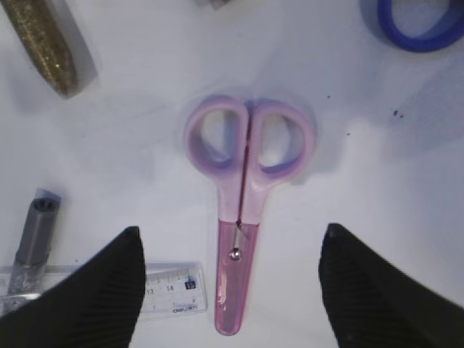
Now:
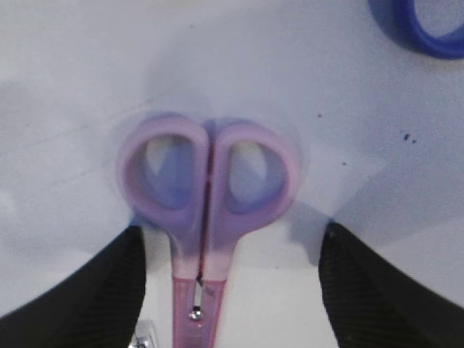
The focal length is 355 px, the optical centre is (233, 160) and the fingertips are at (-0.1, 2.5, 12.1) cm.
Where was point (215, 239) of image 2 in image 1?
[251, 189]
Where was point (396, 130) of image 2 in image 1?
[387, 107]
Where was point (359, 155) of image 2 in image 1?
[359, 127]
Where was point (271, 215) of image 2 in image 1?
[293, 172]
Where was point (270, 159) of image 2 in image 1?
[292, 129]
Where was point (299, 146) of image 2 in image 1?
[315, 120]
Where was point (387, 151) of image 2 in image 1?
[381, 124]
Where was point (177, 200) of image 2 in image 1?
[224, 161]
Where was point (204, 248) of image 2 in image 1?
[243, 197]
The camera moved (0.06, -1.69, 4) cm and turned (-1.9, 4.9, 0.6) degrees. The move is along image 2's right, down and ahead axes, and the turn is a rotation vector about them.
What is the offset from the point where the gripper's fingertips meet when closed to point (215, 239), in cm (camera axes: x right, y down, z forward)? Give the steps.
In image 1: (251, 189)
Lens distortion: small
Without the rotation = (251, 189) rotated by (1.9, -4.9, -0.6) degrees = (221, 177)
Shift in y = 177 − 239 = -62 px
Pixels from centre = 177 − 160 = 17 px
Depth = (focal length × move down − pixels from centre × move ahead) / shift = (355 × (-1.69) − 17 × 4) / (-62) = (-599.95 − 68) / (-62) = -667.95 / (-62) = 10.8 cm
Right of the camera = (x − centre x) × depth / focal length = (215 − 233) × 10.8 / 355 = -0.5 cm
Down from the camera = (y − centre y) × depth / focal length = (239 − 160) × 10.8 / 355 = 2.4 cm
From the fingertips = (right, down, depth) − fingertips = (-0.5, 2.4, 10.8) − (-0.1, 2.5, 12.1) = (-0.4, -0.1, -1.3) cm
Between the fingers? yes
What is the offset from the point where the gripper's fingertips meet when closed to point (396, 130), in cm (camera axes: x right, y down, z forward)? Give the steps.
In image 1: (387, 107)
Lens distortion: small
Without the rotation = (387, 107) rotated by (1.9, -4.9, -0.6) degrees = (352, 95)
Shift in x = 352 − 396 = -44 px
Pixels from centre = 352 − 233 = 119 px
Depth = (focal length × move right − pixels from centre × move ahead) / shift = (355 × 0.06 − 119 × 4) / (-44) = (21.3 − 476) / (-44) = -454.7 / (-44) = 10.3 cm
Right of the camera = (x − centre x) × depth / focal length = (396 − 233) × 10.3 / 355 = 4.7 cm
Down from the camera = (y − centre y) × depth / focal length = (130 − 160) × 10.3 / 355 = -0.9 cm
From the fingertips = (right, down, depth) − fingertips = (4.7, -0.9, 10.3) − (-0.1, 2.5, 12.1) = (4.8, -3.4, -1.8) cm
Between the fingers? no
